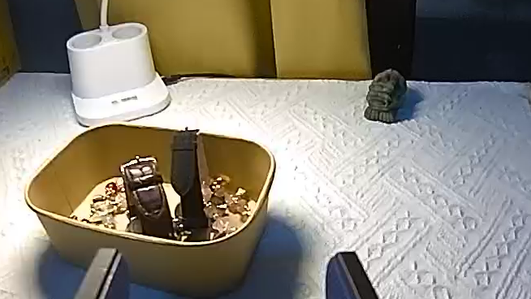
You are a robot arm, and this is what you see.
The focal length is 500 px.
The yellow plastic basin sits 11 inches from the camera.
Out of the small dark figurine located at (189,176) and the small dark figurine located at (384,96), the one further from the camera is the small dark figurine located at (384,96).
